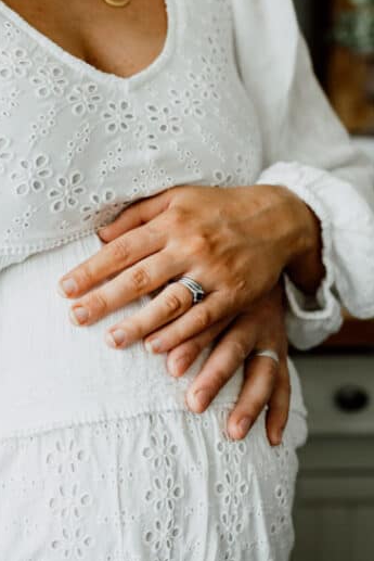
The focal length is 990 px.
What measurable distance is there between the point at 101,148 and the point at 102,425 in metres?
0.23

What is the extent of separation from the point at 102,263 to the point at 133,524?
21 centimetres

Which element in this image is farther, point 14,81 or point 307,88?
point 307,88

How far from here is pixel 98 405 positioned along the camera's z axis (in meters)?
0.77

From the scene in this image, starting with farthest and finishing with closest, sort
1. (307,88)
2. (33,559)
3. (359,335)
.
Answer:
(359,335) > (307,88) > (33,559)

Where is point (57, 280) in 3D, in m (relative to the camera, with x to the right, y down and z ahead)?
(-0.10, 0.00, 0.80)

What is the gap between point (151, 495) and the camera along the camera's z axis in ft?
2.50

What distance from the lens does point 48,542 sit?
744mm

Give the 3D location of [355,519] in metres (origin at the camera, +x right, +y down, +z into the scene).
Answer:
(0.25, 0.36, 1.50)

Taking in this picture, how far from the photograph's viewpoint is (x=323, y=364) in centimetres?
142

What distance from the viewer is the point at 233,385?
2.80ft

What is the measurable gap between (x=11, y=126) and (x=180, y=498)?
12.5 inches

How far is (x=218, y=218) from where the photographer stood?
871mm

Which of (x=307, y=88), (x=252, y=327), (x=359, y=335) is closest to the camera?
(x=252, y=327)

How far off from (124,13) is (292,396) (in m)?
0.39

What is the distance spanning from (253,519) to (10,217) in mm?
314

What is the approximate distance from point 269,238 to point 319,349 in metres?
0.54

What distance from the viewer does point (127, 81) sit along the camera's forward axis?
85 centimetres

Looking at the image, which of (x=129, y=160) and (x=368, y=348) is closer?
(x=129, y=160)

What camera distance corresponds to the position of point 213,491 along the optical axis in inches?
31.0

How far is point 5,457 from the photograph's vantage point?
0.75 m

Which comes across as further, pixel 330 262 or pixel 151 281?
pixel 330 262

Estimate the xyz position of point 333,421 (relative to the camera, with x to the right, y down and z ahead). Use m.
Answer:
(0.21, 0.20, 1.44)
